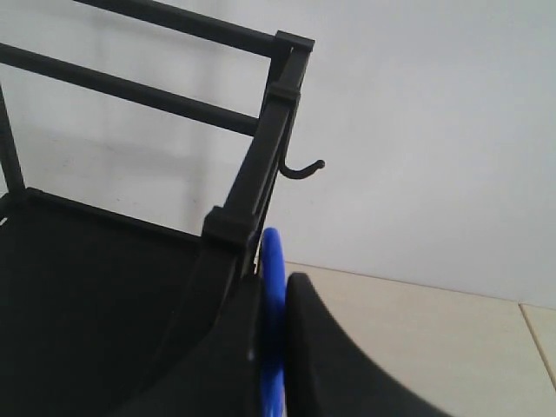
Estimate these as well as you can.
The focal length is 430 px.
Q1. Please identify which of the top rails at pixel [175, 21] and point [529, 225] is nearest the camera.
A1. top rails at pixel [175, 21]

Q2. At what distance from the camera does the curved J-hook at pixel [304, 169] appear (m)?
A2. 0.232

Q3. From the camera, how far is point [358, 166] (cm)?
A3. 50.7

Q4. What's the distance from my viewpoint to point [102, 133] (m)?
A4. 0.504

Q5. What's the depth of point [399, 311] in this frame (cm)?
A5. 60.6

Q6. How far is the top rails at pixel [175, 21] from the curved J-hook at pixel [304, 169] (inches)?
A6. 4.5

